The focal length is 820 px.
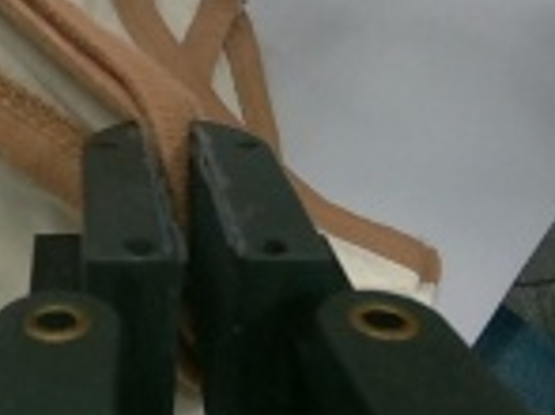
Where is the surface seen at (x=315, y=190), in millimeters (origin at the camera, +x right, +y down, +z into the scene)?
(9, -5, 239)

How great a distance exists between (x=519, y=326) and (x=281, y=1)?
148mm

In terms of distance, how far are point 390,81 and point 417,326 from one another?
215 millimetres

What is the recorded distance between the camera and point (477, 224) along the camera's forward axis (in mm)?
258

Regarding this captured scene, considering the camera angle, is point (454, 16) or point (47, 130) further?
point (454, 16)

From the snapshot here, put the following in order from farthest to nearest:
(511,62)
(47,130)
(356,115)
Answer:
(511,62) > (356,115) > (47,130)

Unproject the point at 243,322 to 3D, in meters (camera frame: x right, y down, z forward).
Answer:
(-0.004, 0.011, 0.081)

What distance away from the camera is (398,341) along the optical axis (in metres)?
0.073

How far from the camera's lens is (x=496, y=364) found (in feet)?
1.010

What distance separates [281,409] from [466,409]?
2.3 centimetres

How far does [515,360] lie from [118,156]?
0.779 feet

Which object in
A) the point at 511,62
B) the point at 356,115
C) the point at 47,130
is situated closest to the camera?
the point at 47,130

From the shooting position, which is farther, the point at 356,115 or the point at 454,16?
the point at 454,16

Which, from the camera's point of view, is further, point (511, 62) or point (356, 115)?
point (511, 62)

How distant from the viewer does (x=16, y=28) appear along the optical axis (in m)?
0.128

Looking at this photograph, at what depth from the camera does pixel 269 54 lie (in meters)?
0.269

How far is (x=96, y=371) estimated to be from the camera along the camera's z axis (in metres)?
0.065

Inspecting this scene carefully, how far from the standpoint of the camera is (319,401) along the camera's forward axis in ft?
0.240

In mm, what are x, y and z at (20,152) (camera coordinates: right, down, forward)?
(-42, -9, 128)

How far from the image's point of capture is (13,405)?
0.197 ft

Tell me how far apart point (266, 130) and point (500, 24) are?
12.8 centimetres

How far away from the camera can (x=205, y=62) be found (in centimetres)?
24.5

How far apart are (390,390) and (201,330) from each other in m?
0.032
